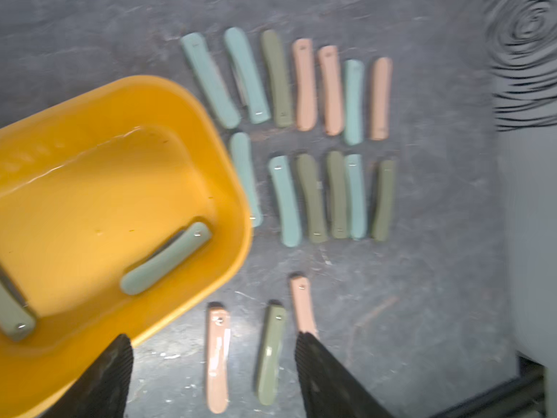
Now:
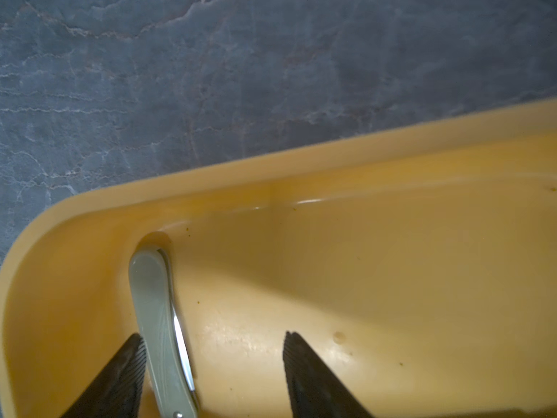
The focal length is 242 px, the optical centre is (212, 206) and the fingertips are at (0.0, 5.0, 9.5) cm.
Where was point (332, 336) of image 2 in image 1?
[95, 231]
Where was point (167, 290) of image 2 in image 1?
out of view
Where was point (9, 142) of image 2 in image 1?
out of view
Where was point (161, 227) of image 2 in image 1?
out of view
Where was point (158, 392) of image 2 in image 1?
out of view
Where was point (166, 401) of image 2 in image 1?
[6, 322]
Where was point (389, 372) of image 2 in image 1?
[128, 235]
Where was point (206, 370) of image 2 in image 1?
[32, 292]
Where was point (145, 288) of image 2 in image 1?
out of view
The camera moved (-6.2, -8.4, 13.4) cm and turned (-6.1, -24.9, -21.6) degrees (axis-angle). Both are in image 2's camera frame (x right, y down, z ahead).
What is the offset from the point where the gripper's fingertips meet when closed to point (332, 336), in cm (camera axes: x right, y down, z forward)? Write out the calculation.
In image 1: (95, 231)
Lens distortion: small
Corrected for the turn = (95, 231) rotated by (6.1, 24.9, 21.6) degrees = (210, 182)
Disparity in y = 182 - 336 = -154 px
Pixels from centre = 182 - 206 = -24 px
Depth = (focal length · move down - pixels from centre · move ahead) / disparity = (242 · (-8.4) - (-24) · 13.4) / (-154) = (-2032.8 - (-321.6)) / (-154) = -1711.2 / (-154) = 11.1 cm
Right of the camera ≈ 5.5 cm
Down from the camera ≈ 5.6 cm
Offset = (right, down, depth) - fingertips = (5.5, 5.6, 11.1) - (0.0, 5.0, 9.5) = (5.5, 0.6, 1.6) cm
Between the fingers? no
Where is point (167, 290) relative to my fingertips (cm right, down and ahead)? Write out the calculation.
In image 1: out of view, so can't triangulate
Estimated depth ≈ 12.8 cm
Right of the camera ≈ -2.4 cm
Down from the camera ≈ 4.1 cm
Offset = (right, down, depth) - fingertips = (-2.4, 4.1, 12.8) - (0.0, 5.0, 9.5) = (-2.4, -0.9, 3.3) cm
Between the fingers? no
